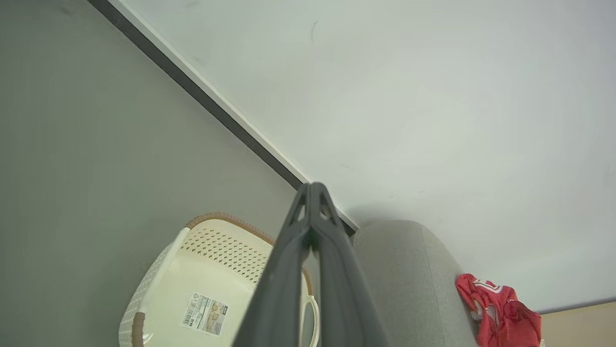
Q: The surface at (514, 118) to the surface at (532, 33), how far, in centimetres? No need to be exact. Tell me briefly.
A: Around 19cm.
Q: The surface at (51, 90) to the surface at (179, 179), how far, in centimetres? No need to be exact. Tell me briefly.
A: Around 26cm.
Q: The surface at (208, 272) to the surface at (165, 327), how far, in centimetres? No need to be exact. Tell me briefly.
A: Around 11cm.
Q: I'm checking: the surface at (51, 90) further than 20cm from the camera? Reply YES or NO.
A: YES
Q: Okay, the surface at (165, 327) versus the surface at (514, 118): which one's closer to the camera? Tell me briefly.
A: The surface at (165, 327).
